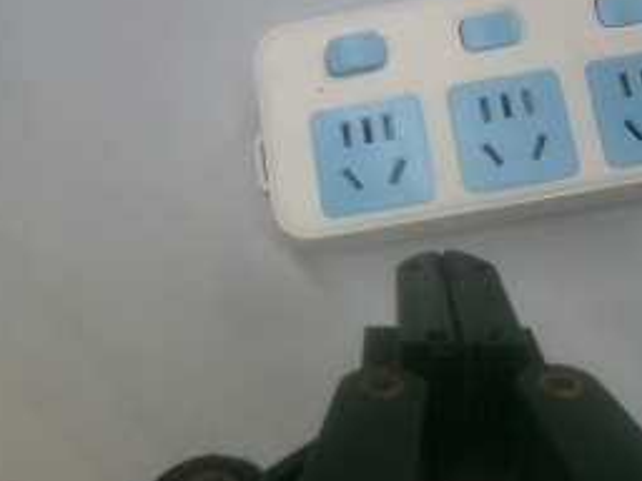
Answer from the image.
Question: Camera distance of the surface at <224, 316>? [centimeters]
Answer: 19.6 cm from the camera.

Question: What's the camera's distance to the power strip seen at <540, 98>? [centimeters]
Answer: Somewhere near 15.6 cm.

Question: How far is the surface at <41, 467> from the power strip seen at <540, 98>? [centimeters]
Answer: approx 20.6 cm

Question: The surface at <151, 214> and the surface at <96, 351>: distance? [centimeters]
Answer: My estimate is 5.2 cm.

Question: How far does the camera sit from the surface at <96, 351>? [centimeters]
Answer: 20.3 cm, roughly.

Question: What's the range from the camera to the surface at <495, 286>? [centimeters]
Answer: 9.8 cm or so.

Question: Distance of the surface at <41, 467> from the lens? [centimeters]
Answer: Estimated at 19.9 cm.

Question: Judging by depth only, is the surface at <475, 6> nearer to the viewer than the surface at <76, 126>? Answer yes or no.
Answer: Yes.

